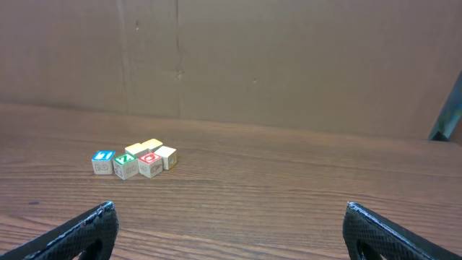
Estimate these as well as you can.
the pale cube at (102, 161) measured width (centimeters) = 3
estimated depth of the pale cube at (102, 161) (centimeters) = 39
